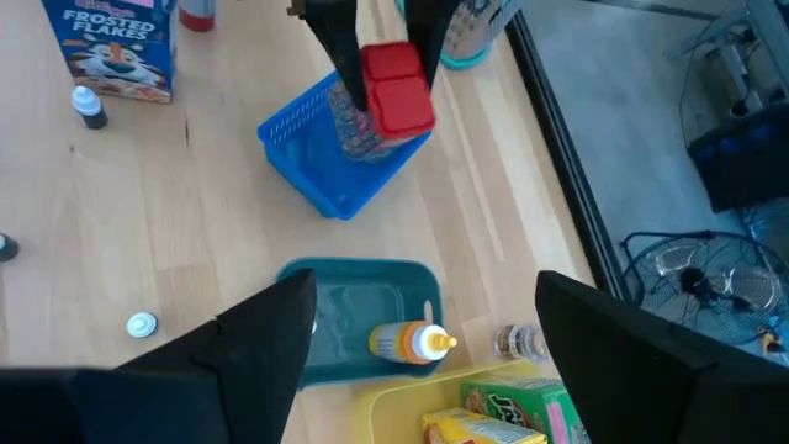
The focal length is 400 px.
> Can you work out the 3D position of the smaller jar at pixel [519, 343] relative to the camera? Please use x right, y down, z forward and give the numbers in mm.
(136, 131, 431)
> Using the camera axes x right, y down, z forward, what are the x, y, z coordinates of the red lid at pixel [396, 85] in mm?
(2, -93, 276)
